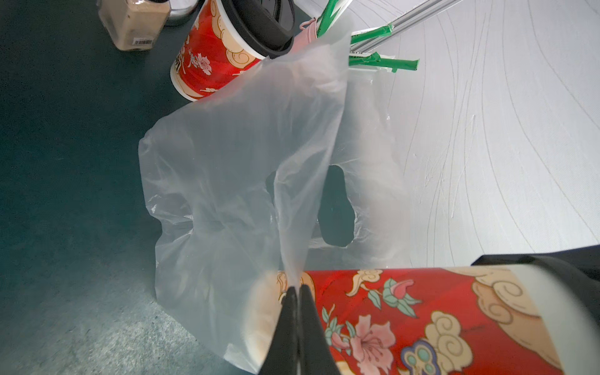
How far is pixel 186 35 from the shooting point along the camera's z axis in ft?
1.021

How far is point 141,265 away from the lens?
0.243m

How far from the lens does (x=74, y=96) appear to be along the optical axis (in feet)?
0.712

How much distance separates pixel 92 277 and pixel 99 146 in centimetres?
12.8

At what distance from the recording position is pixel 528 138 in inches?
19.01

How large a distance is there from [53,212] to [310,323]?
268 mm

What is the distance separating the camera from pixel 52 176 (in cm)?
20.0

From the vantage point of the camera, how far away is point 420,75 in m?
0.621

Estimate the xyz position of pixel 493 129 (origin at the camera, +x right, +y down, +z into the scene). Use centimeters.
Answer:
(49.0, -12.3, 52.2)

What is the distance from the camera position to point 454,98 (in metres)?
0.571

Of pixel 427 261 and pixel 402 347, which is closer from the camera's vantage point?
pixel 402 347

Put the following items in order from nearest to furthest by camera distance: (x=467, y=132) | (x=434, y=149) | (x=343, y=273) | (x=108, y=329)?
(x=343, y=273), (x=108, y=329), (x=467, y=132), (x=434, y=149)

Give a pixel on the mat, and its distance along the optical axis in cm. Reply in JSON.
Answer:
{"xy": [65, 162], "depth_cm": 20.7}

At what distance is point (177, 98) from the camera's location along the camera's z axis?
0.960 feet

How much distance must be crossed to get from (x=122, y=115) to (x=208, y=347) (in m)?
0.298

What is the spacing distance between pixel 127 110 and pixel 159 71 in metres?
0.068

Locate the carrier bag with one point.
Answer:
(227, 162)

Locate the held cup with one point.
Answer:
(405,318)

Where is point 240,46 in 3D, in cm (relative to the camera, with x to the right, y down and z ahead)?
(-5.4, -12.1, 20.0)

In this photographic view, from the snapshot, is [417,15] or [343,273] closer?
[343,273]
